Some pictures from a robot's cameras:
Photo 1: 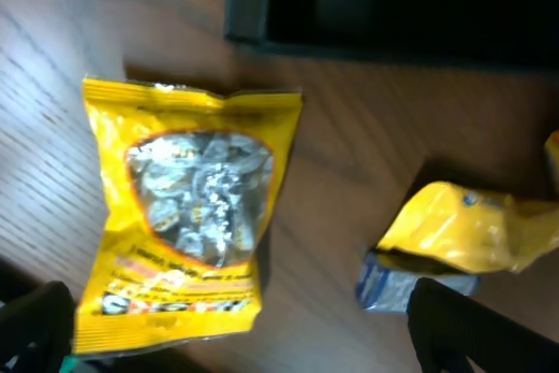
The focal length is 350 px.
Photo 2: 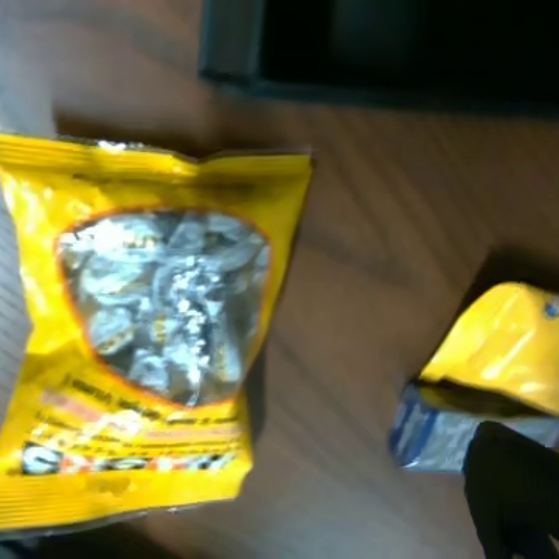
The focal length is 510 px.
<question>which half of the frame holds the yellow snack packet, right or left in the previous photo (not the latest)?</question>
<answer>left</answer>
